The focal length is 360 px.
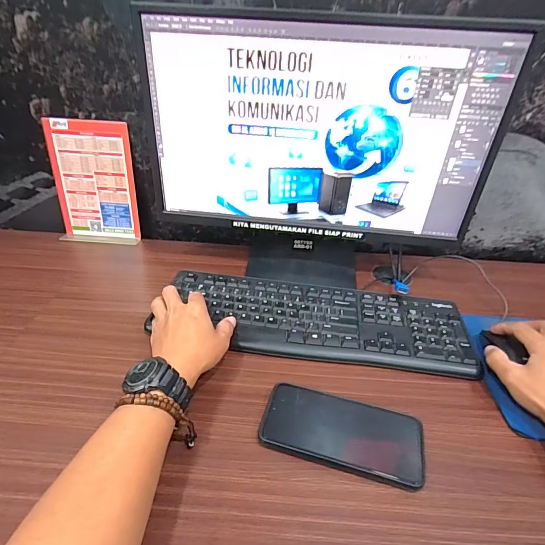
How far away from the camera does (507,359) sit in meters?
0.42

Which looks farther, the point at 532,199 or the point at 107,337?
the point at 532,199

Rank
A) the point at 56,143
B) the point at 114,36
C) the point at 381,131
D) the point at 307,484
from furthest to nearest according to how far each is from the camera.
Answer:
1. the point at 56,143
2. the point at 114,36
3. the point at 381,131
4. the point at 307,484

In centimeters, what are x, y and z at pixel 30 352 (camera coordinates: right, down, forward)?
(-30.4, 10.1, 43.6)

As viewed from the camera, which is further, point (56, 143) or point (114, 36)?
point (56, 143)

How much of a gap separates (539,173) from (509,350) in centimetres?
38.7

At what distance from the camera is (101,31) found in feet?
1.89

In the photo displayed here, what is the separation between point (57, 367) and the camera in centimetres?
41.8

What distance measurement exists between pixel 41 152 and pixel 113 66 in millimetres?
217

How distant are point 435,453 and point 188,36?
0.58 meters

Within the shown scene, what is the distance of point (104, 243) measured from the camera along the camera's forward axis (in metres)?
0.70

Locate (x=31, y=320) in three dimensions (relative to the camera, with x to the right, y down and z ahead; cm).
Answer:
(-34.2, 7.0, 49.6)

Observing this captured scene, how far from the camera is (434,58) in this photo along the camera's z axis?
1.555 feet

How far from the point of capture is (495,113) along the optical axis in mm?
495

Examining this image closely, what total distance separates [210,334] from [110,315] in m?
0.20

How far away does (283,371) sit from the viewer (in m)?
0.43

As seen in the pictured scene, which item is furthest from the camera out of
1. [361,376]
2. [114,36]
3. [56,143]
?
[56,143]

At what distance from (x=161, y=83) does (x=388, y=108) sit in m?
0.32

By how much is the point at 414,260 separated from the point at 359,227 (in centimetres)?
16.2

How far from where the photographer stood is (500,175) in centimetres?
66.7

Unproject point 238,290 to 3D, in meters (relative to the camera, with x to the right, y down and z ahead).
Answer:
(-0.053, 0.029, 0.551)

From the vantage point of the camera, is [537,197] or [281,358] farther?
[537,197]

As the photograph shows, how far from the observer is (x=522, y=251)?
74.3 centimetres
